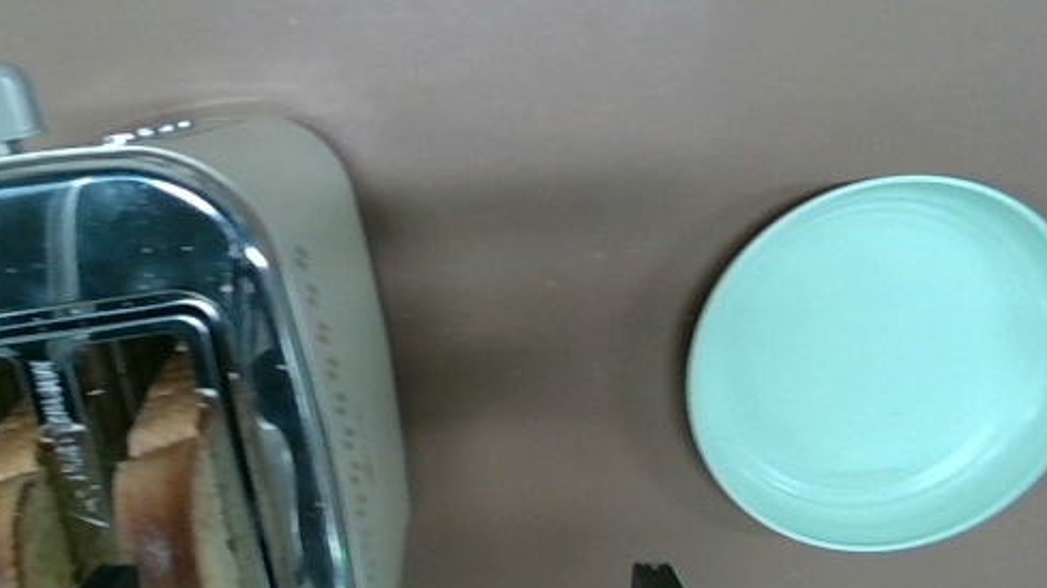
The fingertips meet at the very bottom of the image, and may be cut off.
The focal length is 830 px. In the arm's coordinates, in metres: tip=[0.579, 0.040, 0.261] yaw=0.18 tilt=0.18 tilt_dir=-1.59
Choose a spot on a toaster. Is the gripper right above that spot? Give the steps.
Toaster: pixel (18, 280)
Where the gripper would land: (439, 249)
Gap right in the picture ≈ -0.114 m
Gap up in the picture ≈ 0.040 m, after correcting for the viewing angle (in raw pixels, the point is below the landing spot)
Picture right, in the arm's axes = (cos(yaw), sin(yaw)) = (cos(0.18), sin(0.18)) = (0.984, 0.179)
Picture up, in the arm's axes = (-sin(yaw), cos(yaw)) = (-0.179, 0.984)
Move = gap right × picture right + gap up × picture up = -0.114 × (0.984, 0.179) + 0.040 × (-0.179, 0.984) = (-0.119, 0.019) m
New position = tip + move = (0.579, 0.040) + (-0.119, 0.019) = (0.460, 0.059) m
Length of the move = √((-0.119)² + 0.019²) = 0.121 m
Lined up (within 0.02 m)? 0.121 ≥ 0.02, so no
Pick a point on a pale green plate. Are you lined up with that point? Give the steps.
Pale green plate: pixel (895, 353)
Where the gripper would land: (439, 249)
Gap right in the picture ≈ 0.233 m
Gap up in the picture ≈ -0.058 m
Picture right, in the arm's axes = (cos(yaw), sin(yaw)) = (cos(0.18), sin(0.18)) = (0.984, 0.179)
Picture up, in the arm's axes = (-sin(yaw), cos(yaw)) = (-0.179, 0.984)
Move = gap right × picture right + gap up × picture up = 0.233 × (0.984, 0.179) + (-0.058) × (-0.179, 0.984) = (0.240, -0.015) m
New position = tip + move = (0.579, 0.040) + (0.240, -0.015) = (0.819, 0.025) m
Length of the move = √(0.240² + (-0.015)²) = 0.240 m
Lined up (within 0.02 m)? 0.240 ≥ 0.02, so no
